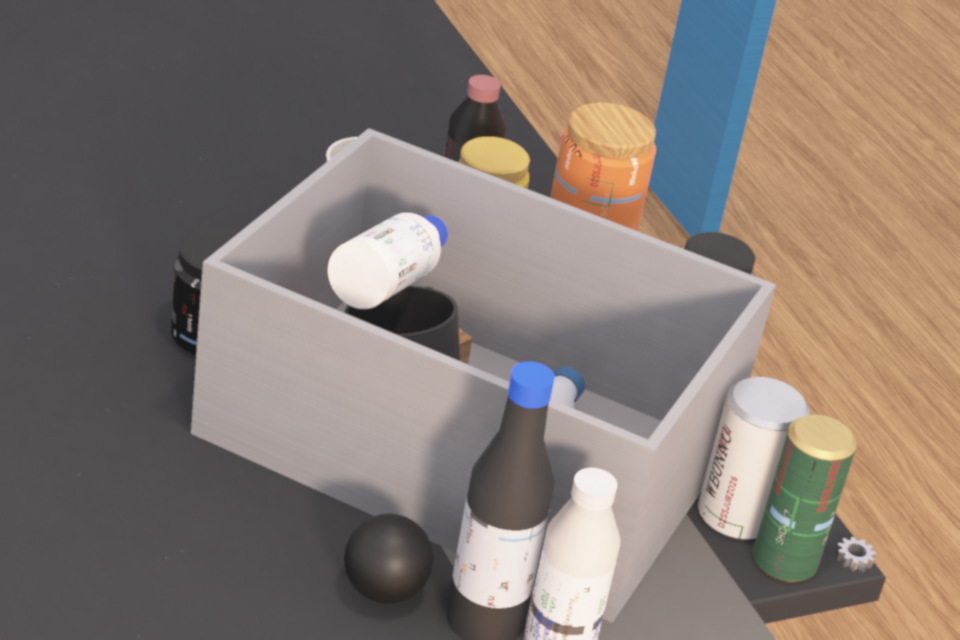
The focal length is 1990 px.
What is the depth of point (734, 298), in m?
1.624
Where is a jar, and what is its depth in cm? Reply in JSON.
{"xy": [606, 162], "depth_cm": 182.0}
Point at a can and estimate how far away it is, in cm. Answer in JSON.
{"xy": [804, 497], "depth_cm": 152.2}
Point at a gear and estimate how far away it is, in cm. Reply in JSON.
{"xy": [852, 559], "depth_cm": 159.6}
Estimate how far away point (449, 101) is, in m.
2.130
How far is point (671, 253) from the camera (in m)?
1.631
